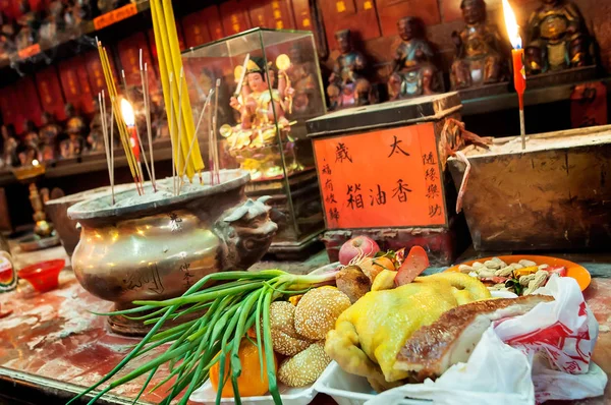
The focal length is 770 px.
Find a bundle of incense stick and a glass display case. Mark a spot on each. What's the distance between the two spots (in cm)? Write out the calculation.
Bundle of incense stick: pixel (120, 118), depth ≈ 130.0 cm
Glass display case: pixel (264, 120), depth ≈ 160.7 cm
Gap in the image plane ≈ 22.7 cm
Depth gap = 160.7 − 130.0 = 30.7 cm
Straight-line distance = √(gap in the image plane² + depth gap²) = √(22.7² + 30.7²) = 38.2 cm
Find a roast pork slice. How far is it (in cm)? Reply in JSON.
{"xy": [457, 334], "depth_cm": 86.1}
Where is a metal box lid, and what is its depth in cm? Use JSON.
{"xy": [386, 114], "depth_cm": 130.2}
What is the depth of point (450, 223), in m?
1.31
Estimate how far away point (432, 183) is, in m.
1.29
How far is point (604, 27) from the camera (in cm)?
168.4
